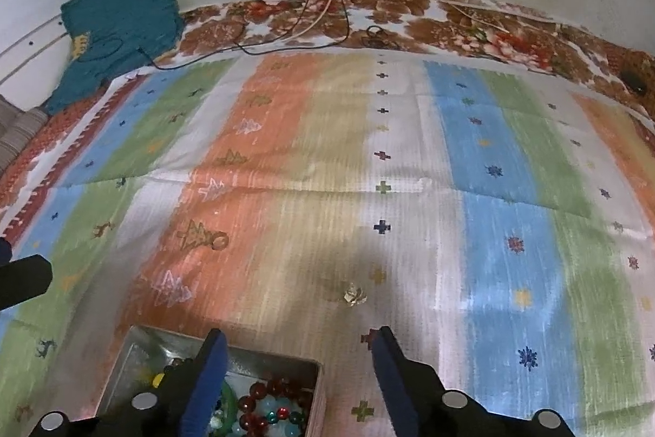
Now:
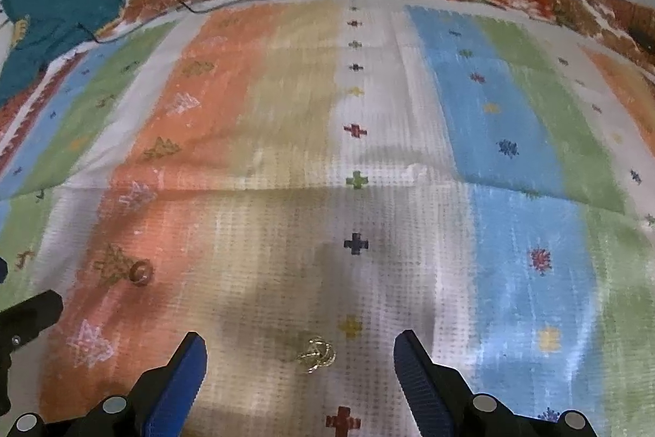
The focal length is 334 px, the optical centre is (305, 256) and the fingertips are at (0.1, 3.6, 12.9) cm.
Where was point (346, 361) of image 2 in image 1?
[374, 299]
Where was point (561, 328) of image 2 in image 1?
[532, 290]
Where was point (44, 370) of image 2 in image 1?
[124, 307]
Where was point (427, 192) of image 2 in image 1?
[432, 195]
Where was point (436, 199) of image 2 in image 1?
[438, 200]
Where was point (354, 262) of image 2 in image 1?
[380, 238]
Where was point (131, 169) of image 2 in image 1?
[209, 169]
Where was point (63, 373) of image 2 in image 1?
[142, 310]
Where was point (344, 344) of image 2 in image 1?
[373, 288]
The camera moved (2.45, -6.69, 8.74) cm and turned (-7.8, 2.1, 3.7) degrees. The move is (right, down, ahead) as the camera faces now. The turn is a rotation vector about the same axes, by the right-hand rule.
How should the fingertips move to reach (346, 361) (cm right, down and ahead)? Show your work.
Match in image 1: (374, 299)
Lens distortion: small
With the camera's turn undone = (374, 299) rotated by (7.8, -2.1, -3.7) degrees = (362, 249)
Shift in y = 249 - 361 = -112 px
Pixels from centre = 249 - 256 = -7 px
Depth = (focal length * move down - pixels from centre * move ahead) / shift = (334 * (-6.69) - (-7) * 8.74) / (-112) = (-2234.46 - (-61.18)) / (-112) = -2173.28 / (-112) = 19.4 cm
Right of the camera: about 2.5 cm
Down from the camera: about 6.3 cm
From the fingertips = (right, down, depth) - fingertips = (2.5, 6.3, 19.4) - (0.1, 3.6, 12.9) = (2.4, 2.7, 6.5) cm
Between the fingers? no
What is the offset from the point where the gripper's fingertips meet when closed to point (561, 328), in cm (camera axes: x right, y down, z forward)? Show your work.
Match in image 1: (532, 290)
Lens distortion: too large to triangulate
Estimated depth: about 17.6 cm
Right of the camera: about 17.7 cm
Down from the camera: about 4.9 cm
From the fingertips = (right, down, depth) - fingertips = (17.7, 4.9, 17.6) - (0.1, 3.6, 12.9) = (17.6, 1.3, 4.7) cm
Between the fingers? no
